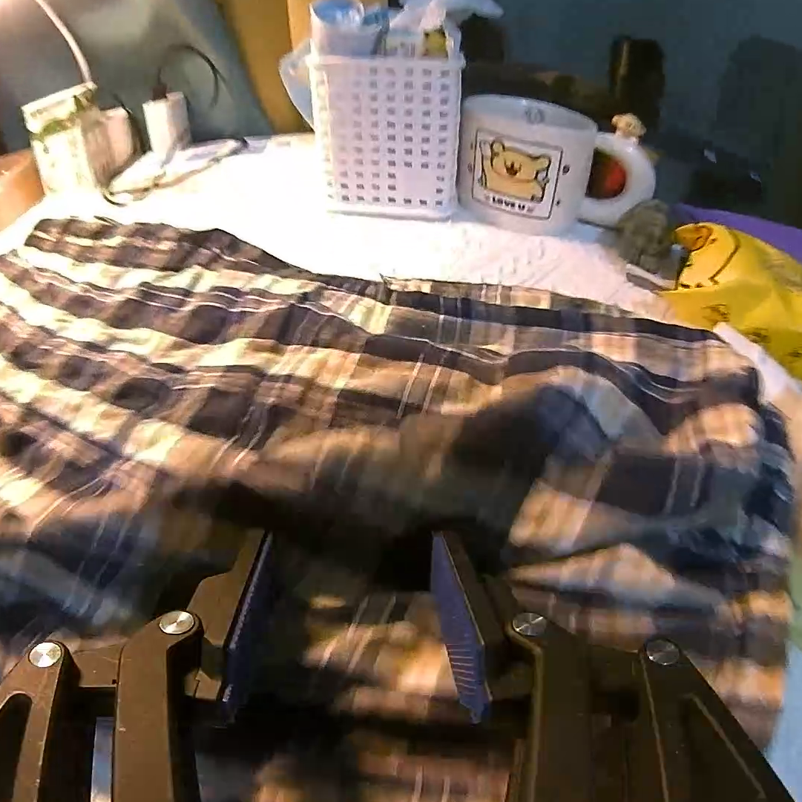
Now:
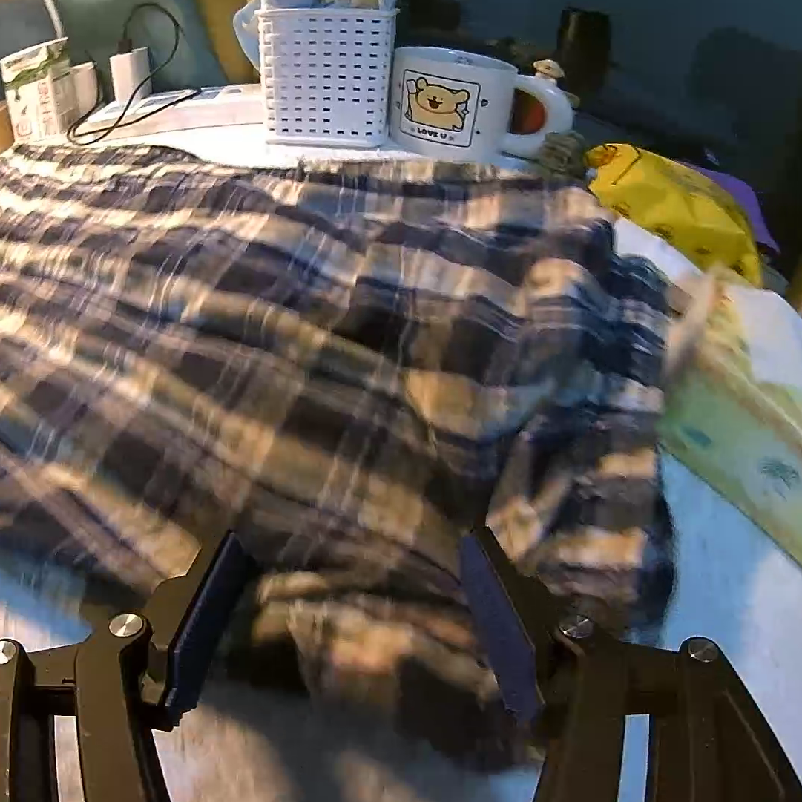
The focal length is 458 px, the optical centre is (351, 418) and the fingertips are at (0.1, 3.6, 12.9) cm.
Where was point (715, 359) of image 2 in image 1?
out of view
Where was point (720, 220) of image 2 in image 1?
out of view
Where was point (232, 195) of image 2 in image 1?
[304, 324]
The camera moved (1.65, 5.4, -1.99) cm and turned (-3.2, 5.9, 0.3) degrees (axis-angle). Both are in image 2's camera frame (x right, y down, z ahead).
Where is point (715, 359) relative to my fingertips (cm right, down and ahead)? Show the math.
In image 1: out of view, so can't triangulate
Estimated depth ≈ 12.2 cm
Right of the camera ≈ 12.8 cm
Down from the camera ≈ -2.1 cm
From the fingertips = (right, down, depth) - fingertips = (12.8, -2.1, 12.2) - (0.1, 3.6, 12.9) = (12.7, -5.7, -0.7) cm
Between the fingers? no
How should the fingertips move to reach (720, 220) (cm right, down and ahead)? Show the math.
In image 1: out of view, so can't triangulate
Estimated depth ≈ 18.3 cm
Right of the camera ≈ 21.6 cm
Down from the camera ≈ -11.6 cm
From the fingertips = (right, down, depth) - fingertips = (21.6, -11.6, 18.3) - (0.1, 3.6, 12.9) = (21.5, -15.2, 5.4) cm
Between the fingers? no
